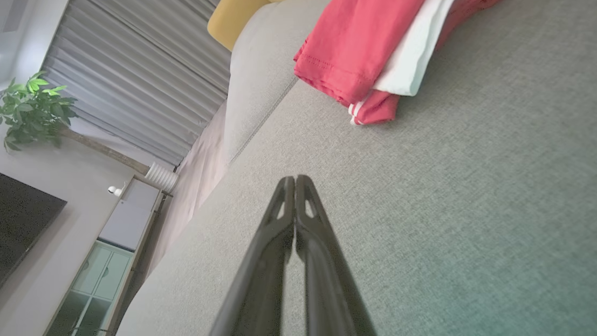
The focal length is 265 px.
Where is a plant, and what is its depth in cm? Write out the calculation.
Position in the image: (32, 110)
Edges: (13, 150), (48, 88)
Size in pixels = √((48 − 13)² + (150 − 88)²) = 71 px
True size ≈ 75.2 cm
Depth = focal length × true size / size in pixels = 265 × 75.2 / 71 = 280.7 cm
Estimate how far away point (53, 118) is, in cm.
281.4
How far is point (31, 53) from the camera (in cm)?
311.0
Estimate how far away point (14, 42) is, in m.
2.941
